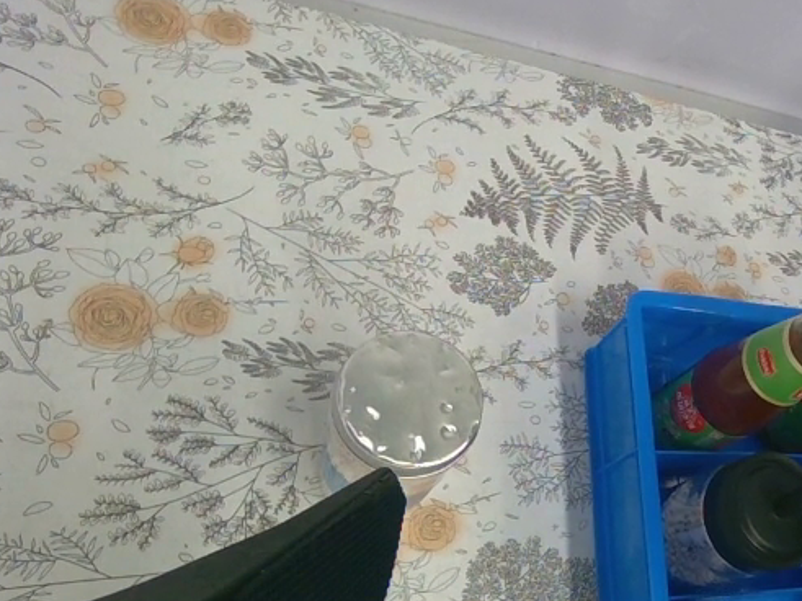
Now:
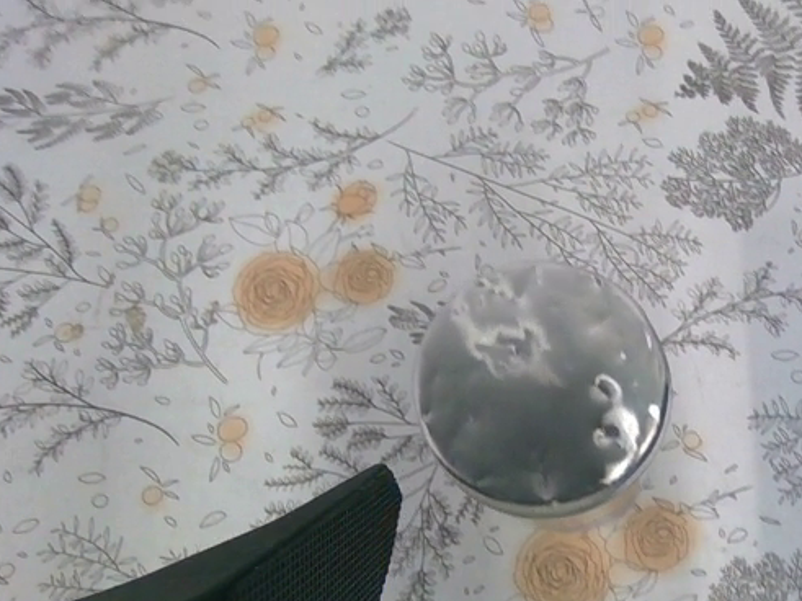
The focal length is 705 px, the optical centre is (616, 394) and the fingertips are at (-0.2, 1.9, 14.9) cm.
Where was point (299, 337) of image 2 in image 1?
[136, 357]
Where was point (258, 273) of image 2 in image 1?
[96, 300]
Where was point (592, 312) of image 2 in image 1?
[442, 365]
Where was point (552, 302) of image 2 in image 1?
[420, 357]
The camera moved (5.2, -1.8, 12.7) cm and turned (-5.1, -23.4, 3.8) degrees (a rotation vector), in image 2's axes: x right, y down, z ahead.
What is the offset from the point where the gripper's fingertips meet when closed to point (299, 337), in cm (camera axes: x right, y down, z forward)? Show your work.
Same point in image 1: (136, 357)
Lens distortion: small
With the camera's turn undone = (136, 357) rotated by (5.1, 23.4, -3.8) degrees = (476, 322)
Parallax in x = 476 - 299 = 177 px
Pixels from centre = 476 - 616 = -140 px
Depth = (focal length * move right - pixels from centre * move ahead) / parallax = (705 * 5.2 - (-140) * 12.7) / 177 = (3666 - (-1778)) / 177 = 5444 / 177 = 30.8 cm
Right of the camera = (x - centre x) * depth / focal length = (299 - 616) * 30.8 / 705 = -13.8 cm
Down from the camera = (y - centre y) * depth / focal length = (337 - 394) * 30.8 / 705 = -2.5 cm
Offset = (right, down, depth) - fingertips = (-13.8, -2.5, 30.8) - (-0.2, 1.9, 14.9) = (-13.6, -4.4, 15.9) cm
Between the fingers? no
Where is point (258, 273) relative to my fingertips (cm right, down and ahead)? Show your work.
Same point in image 1: (96, 300)
Lens distortion: small
With the camera's turn undone = (96, 300) rotated by (5.1, 23.4, -3.8) degrees = (444, 278)
Parallax in x = 444 - 258 = 186 px
Pixels from centre = 444 - 616 = -172 px
Depth = (focal length * move right - pixels from centre * move ahead) / parallax = (705 * 5.2 - (-172) * 12.7) / 186 = (3666 - (-2184.4)) / 186 = 5850.4 / 186 = 31.5 cm
Right of the camera = (x - centre x) * depth / focal length = (258 - 616) * 31.5 / 705 = -16.0 cm
Down from the camera = (y - centre y) * depth / focal length = (273 - 394) * 31.5 / 705 = -5.4 cm
Offset = (right, down, depth) - fingertips = (-16.0, -5.4, 31.5) - (-0.2, 1.9, 14.9) = (-15.8, -7.3, 16.6) cm
Between the fingers? no
